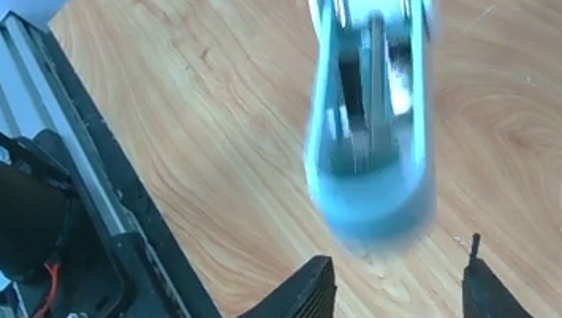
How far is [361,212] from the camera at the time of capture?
0.123 metres

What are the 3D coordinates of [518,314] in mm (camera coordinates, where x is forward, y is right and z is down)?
(103, 38, 25)

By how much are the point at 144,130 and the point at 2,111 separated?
0.200m

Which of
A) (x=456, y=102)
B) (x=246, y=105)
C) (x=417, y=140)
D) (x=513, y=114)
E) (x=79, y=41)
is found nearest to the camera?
(x=417, y=140)

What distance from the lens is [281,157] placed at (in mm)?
404

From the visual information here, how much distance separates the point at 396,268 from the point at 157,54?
28.8 centimetres

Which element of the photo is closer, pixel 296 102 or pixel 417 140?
pixel 417 140

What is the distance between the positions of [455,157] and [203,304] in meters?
0.165

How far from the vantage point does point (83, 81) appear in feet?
1.913

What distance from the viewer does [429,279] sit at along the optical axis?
0.305m

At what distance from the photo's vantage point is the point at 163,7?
563 mm

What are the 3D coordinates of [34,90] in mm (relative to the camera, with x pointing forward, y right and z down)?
(623, -200, -56)

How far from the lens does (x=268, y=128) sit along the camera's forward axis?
42.2cm

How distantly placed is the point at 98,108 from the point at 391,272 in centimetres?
30.9

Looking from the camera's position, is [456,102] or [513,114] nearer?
[513,114]

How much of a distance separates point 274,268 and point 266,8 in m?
0.194

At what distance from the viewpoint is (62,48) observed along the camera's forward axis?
0.632 m

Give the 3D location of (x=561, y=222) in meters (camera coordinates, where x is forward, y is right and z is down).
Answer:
(0.277, 0.120, 0.027)

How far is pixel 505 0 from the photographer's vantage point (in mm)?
351

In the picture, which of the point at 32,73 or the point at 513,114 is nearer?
the point at 513,114

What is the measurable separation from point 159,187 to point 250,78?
0.301ft

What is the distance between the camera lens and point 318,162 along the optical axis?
128 mm

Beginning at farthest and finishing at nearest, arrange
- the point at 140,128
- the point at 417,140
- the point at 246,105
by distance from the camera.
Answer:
the point at 140,128, the point at 246,105, the point at 417,140
